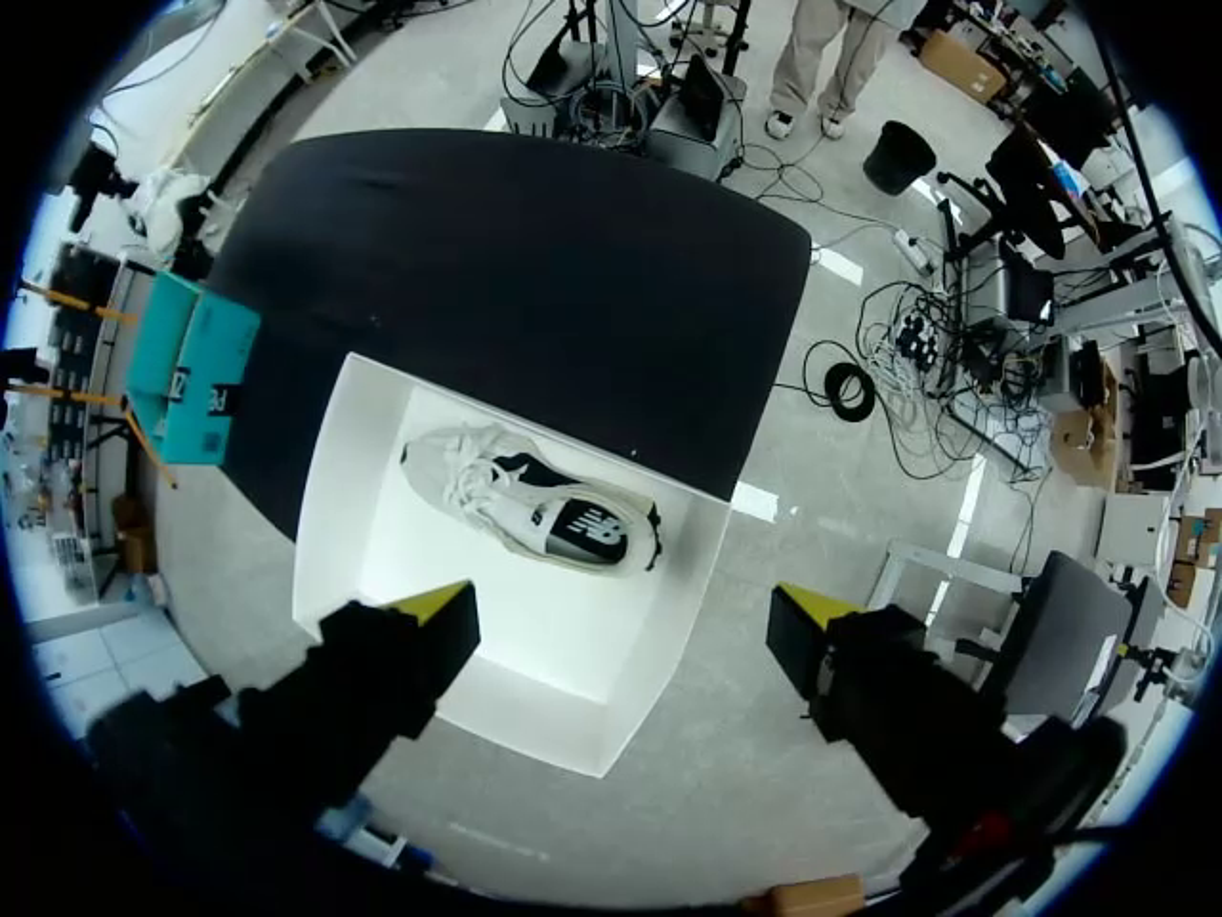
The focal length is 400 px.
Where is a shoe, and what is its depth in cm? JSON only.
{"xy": [485, 476], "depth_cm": 37.2}
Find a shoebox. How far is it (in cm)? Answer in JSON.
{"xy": [575, 660], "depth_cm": 44.2}
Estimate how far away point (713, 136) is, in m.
0.887
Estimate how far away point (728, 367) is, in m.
0.443
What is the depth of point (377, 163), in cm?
47.3
